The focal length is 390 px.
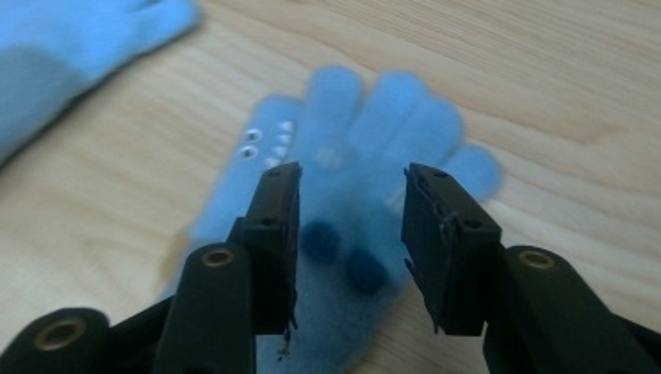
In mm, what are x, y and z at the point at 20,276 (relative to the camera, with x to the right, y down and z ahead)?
(-108, 31, 130)

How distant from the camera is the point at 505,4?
168 millimetres

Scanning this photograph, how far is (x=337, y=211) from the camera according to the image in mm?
118

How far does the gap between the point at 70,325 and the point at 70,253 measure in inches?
3.72

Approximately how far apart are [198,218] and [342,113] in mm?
63

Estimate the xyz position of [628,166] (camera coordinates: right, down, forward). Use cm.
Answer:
(10.8, -0.8, 14.4)

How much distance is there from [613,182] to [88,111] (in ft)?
0.66

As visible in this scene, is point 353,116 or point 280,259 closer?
point 280,259

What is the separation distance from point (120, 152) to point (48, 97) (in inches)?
1.28

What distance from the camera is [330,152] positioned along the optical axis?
11.9 centimetres

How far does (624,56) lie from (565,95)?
0.107 ft

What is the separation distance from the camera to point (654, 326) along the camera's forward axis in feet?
0.42

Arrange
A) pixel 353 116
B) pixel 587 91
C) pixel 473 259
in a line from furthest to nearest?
pixel 587 91, pixel 353 116, pixel 473 259

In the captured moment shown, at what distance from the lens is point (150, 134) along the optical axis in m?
0.15

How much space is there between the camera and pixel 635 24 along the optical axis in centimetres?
16.5

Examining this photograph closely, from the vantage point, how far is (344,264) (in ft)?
0.36

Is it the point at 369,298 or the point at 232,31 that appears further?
the point at 232,31

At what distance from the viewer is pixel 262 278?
76 mm

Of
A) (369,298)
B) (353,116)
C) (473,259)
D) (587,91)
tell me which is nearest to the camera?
(473,259)

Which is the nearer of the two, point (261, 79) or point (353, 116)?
point (353, 116)

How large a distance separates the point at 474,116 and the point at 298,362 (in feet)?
0.36

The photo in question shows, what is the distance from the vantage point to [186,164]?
5.64 inches

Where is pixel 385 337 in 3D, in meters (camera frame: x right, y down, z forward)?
(0.017, 0.047, 0.122)
